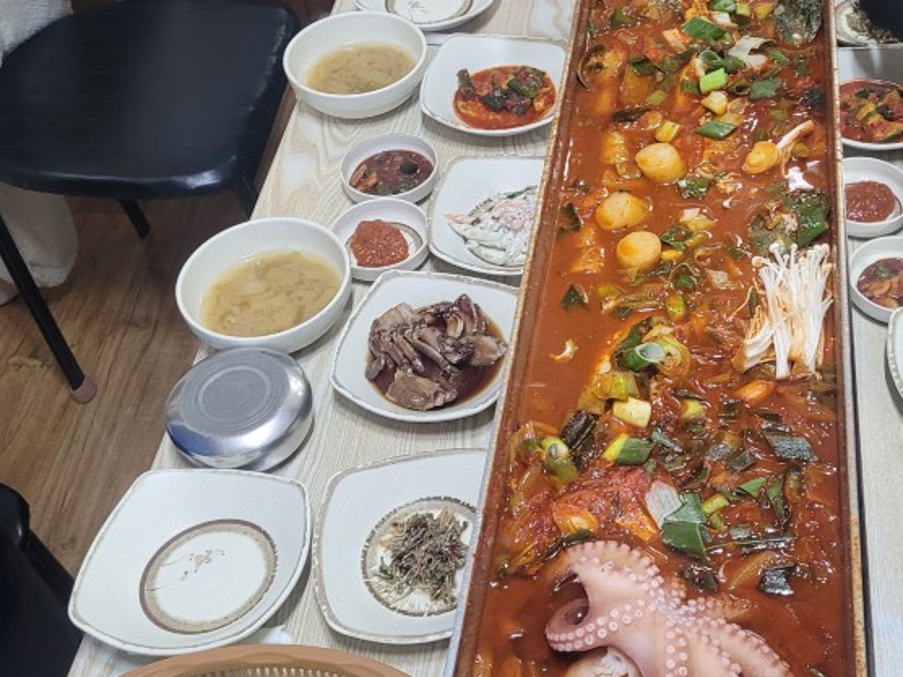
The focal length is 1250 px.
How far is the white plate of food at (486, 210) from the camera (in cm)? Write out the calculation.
Endpoints: (486, 157), (486, 275)
Physical size ≈ 10.2 cm
Size in the image = 275 - 157 = 118 px
Distance = focal length * physical size / size in the image = 1250 * 10.2 / 118 = 108.1 cm
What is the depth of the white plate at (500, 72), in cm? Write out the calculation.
Endpoints: (420, 84), (562, 84)
Physical size ≈ 13.5 cm
Size in the image = 562 - 420 = 142 px
Distance = focal length * physical size / size in the image = 1250 * 13.5 / 142 = 118.8 cm
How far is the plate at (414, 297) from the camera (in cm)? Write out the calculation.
Endpoints: (336, 344), (511, 344)
Physical size ≈ 13.8 cm
Size in the image = 511 - 336 = 175 px
Distance = focal length * physical size / size in the image = 1250 * 13.8 / 175 = 98.6 cm
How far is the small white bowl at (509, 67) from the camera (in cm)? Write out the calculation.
Endpoints: (420, 83), (563, 82)
Physical size ≈ 13.6 cm
Size in the image = sqrt((563 - 420)^2 + (83 - 82)^2) = 143 px
Distance = focal length * physical size / size in the image = 1250 * 13.6 / 143 = 118.9 cm
